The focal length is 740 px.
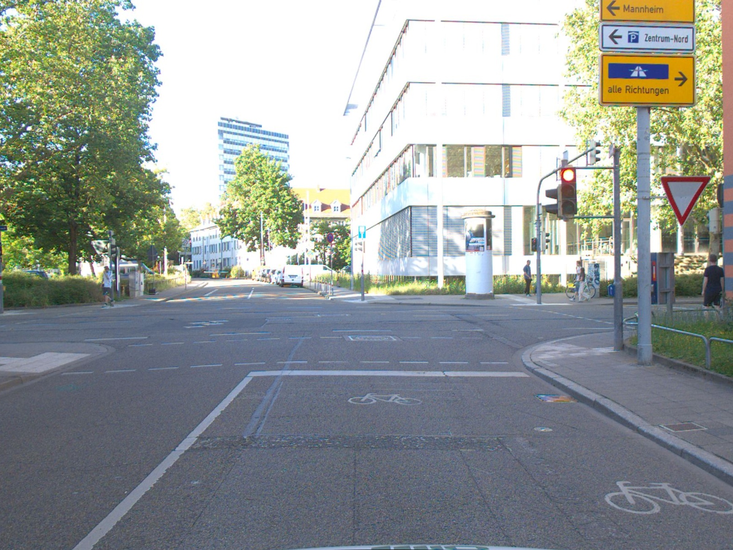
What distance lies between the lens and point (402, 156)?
5073 centimetres

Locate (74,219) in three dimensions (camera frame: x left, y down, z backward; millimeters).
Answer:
(16776, -3054, -43150)

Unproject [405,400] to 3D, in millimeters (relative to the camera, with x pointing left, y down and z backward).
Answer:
(-476, 1448, -8983)

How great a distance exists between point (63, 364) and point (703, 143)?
27.1 meters

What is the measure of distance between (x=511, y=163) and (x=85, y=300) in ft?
88.3

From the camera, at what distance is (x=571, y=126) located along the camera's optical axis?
132 feet

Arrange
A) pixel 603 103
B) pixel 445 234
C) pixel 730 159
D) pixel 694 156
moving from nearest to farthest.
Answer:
1. pixel 603 103
2. pixel 730 159
3. pixel 694 156
4. pixel 445 234

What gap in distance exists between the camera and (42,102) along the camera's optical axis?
3035cm

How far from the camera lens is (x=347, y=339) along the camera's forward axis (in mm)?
16089

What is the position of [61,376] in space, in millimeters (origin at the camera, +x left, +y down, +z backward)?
(5006, 1582, -12339)

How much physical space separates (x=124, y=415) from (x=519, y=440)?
438 cm

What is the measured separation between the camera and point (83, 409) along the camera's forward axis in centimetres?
911

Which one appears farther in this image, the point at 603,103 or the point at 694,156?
the point at 694,156

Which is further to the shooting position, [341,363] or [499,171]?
[499,171]

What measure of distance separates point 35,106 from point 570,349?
24519 mm

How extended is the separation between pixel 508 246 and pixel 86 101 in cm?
2664

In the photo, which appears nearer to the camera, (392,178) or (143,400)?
(143,400)

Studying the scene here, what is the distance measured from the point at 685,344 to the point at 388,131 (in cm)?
4737

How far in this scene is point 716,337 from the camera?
11.6 metres

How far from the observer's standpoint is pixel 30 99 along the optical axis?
33157 millimetres

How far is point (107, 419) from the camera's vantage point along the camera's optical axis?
27.0ft

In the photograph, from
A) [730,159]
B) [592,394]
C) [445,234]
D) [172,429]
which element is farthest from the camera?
[445,234]

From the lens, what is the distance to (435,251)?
1856 inches
